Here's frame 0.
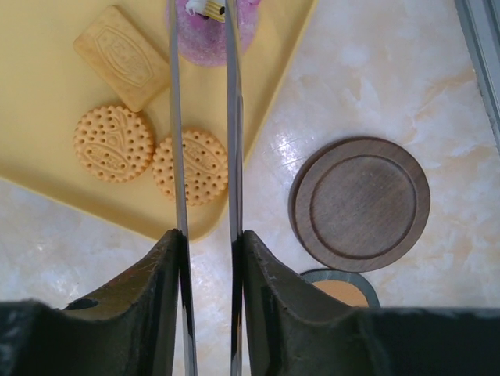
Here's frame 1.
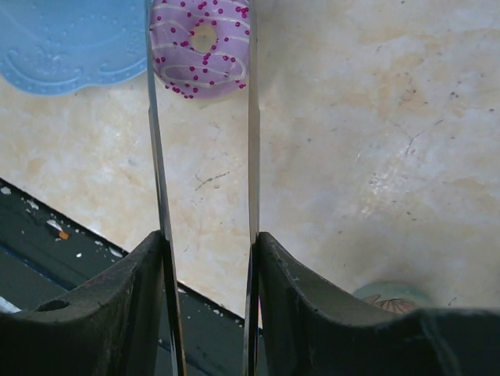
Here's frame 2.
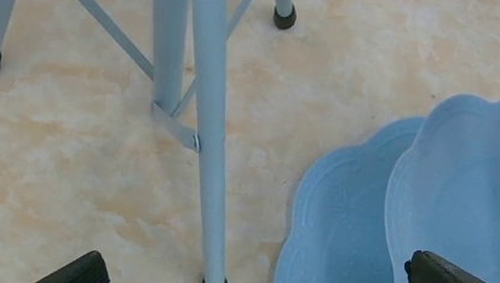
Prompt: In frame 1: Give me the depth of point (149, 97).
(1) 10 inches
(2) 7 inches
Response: (1) 10 inches

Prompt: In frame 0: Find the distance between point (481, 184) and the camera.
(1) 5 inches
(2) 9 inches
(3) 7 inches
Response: (2) 9 inches

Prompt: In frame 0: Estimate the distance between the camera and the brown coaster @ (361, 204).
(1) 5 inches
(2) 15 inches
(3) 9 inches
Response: (3) 9 inches

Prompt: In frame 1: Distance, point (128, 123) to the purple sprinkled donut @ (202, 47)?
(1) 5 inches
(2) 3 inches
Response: (1) 5 inches

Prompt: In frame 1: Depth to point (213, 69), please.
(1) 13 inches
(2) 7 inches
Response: (2) 7 inches

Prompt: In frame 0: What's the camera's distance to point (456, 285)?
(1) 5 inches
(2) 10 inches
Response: (2) 10 inches

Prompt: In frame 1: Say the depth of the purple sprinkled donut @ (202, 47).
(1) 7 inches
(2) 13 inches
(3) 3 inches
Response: (1) 7 inches

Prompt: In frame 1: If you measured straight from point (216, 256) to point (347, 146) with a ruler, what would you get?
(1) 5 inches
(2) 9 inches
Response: (1) 5 inches

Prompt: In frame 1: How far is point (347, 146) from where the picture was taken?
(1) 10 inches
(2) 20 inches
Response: (1) 10 inches

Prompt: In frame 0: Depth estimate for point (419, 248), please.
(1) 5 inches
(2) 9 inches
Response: (2) 9 inches

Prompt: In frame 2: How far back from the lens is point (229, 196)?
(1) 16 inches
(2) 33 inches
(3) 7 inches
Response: (1) 16 inches

